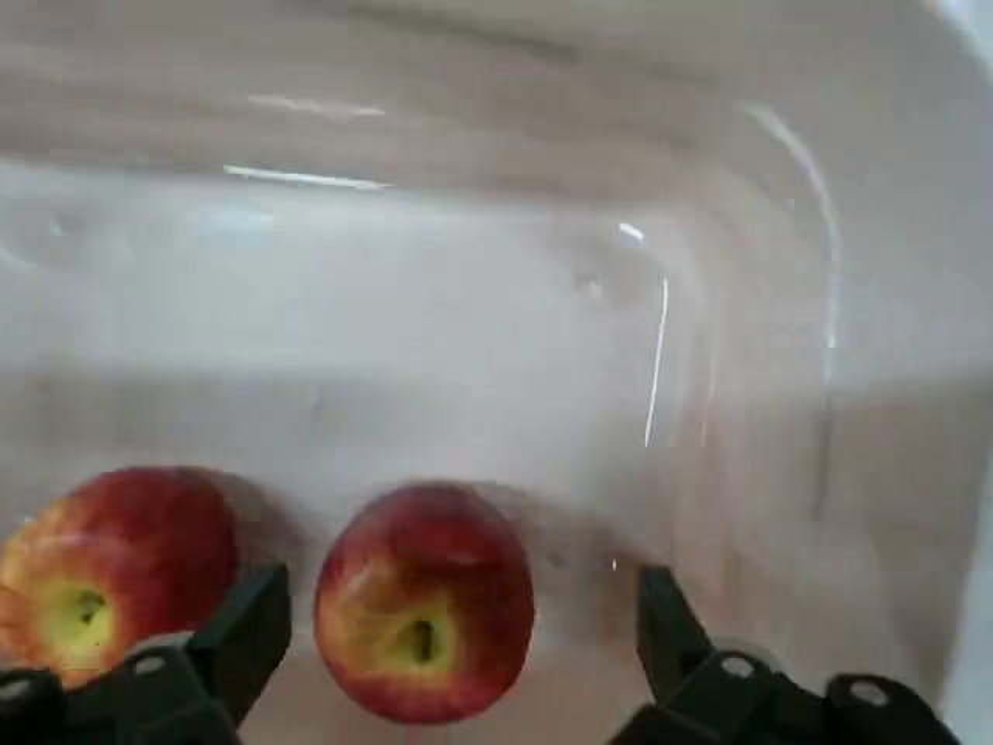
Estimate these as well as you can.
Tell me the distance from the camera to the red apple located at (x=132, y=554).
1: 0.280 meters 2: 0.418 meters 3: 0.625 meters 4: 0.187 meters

4

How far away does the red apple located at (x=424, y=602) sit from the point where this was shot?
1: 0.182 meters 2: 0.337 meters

1

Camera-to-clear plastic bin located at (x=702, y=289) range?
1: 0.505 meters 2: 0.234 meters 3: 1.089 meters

2

